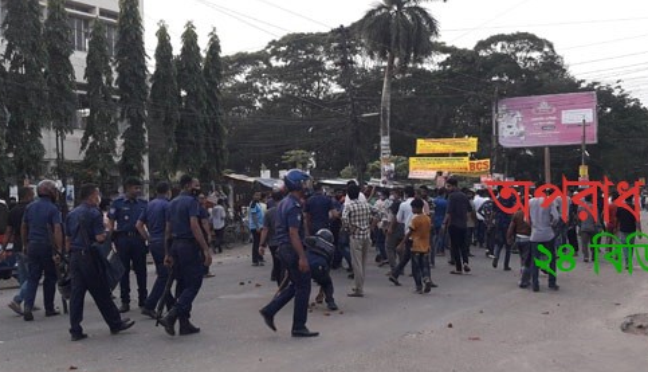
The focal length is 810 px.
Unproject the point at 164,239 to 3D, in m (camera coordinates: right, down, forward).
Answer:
(-2.08, 0.70, 10.50)

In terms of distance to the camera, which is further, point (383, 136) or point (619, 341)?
point (383, 136)

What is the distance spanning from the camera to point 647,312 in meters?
11.6

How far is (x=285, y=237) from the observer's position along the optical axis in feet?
30.6

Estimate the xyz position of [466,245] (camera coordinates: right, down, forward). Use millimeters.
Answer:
(3015, 1252, 17106)

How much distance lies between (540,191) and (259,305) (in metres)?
5.55

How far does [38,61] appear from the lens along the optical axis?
30.5 m

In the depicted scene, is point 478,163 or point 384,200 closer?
point 384,200

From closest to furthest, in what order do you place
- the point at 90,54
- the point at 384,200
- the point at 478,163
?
the point at 384,200 < the point at 90,54 < the point at 478,163

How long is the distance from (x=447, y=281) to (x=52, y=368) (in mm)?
9237

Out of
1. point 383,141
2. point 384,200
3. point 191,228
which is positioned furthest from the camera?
point 383,141

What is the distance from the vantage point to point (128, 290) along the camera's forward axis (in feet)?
36.9

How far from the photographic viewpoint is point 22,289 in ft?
36.2

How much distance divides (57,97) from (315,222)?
22775 mm

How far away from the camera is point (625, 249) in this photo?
18657 mm

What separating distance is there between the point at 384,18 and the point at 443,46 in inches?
899

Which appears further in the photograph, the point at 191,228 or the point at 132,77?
the point at 132,77

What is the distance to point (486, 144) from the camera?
62.7 metres

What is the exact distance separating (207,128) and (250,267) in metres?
21.6

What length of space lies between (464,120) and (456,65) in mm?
4347

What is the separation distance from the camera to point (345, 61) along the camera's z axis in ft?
124

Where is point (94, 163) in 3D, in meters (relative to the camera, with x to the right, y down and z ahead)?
(-9.81, -0.97, 34.47)

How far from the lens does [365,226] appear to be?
525 inches
